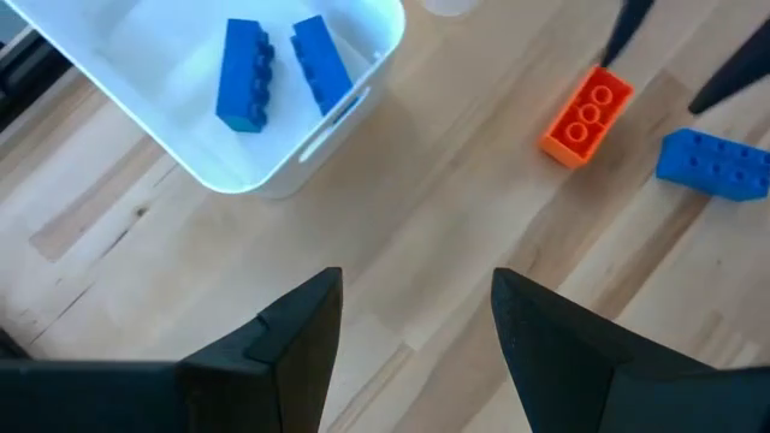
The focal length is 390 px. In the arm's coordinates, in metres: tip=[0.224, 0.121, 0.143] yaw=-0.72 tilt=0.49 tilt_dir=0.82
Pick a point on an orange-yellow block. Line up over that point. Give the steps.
Orange-yellow block: pixel (570, 142)
Spot straight below the gripper: (400, 280)
Gap right in the image: about 0.114 m
Gap up in the image: about 0.091 m
Image right, in the arm's axes = (cos(yaw), sin(yaw)) = (cos(-0.72), sin(-0.72)) = (0.752, -0.659)
Image up, in the arm's axes = (-sin(yaw), cos(yaw)) = (0.659, 0.752)
Move = gap right * image right + gap up * image up = 0.114 * (0.752, -0.659) + 0.091 * (0.659, 0.752) = (0.146, -0.007) m
New position = tip + move = (0.224, 0.121) + (0.146, -0.007) = (0.370, 0.114) m
Length of the move = sqrt(0.146^2 + (-0.007)^2) = 0.146 m
Lined up before the move (within 0.02 m)? 0.146 >= 0.02, so no
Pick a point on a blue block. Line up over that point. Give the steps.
Blue block: pixel (717, 166)
Spot straight below the gripper: (400, 280)
Gap right in the image: about 0.210 m
Gap up in the image: about 0.074 m
Image right, in the arm's axes = (cos(yaw), sin(yaw)) = (cos(-0.72), sin(-0.72)) = (0.752, -0.659)
Image up, in the arm's axes = (-sin(yaw), cos(yaw)) = (0.659, 0.752)
Move = gap right * image right + gap up * image up = 0.210 * (0.752, -0.659) + 0.074 * (0.659, 0.752) = (0.207, -0.083) m
New position = tip + move = (0.224, 0.121) + (0.207, -0.083) = (0.431, 0.038) m
Length of the move = sqrt(0.207^2 + (-0.083)^2) = 0.223 m
Lined up before the move (within 0.02 m)? 0.223 >= 0.02, so no
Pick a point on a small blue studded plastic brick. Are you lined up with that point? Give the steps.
Small blue studded plastic brick: pixel (327, 77)
Spot straight below the gripper: (400, 280)
Gap right in the image: about -0.046 m
Gap up in the image: about 0.127 m
Image right, in the arm's axes = (cos(yaw), sin(yaw)) = (cos(-0.72), sin(-0.72)) = (0.752, -0.659)
Image up, in the arm's axes = (-sin(yaw), cos(yaw)) = (0.659, 0.752)
Move = gap right * image right + gap up * image up = -0.046 * (0.752, -0.659) + 0.127 * (0.659, 0.752) = (0.049, 0.126) m
New position = tip + move = (0.224, 0.121) + (0.049, 0.126) = (0.273, 0.247) m
Length of the move = sqrt(0.049^2 + 0.126^2) = 0.135 m
Lined up (within 0.02 m)? 0.135 >= 0.02, so no
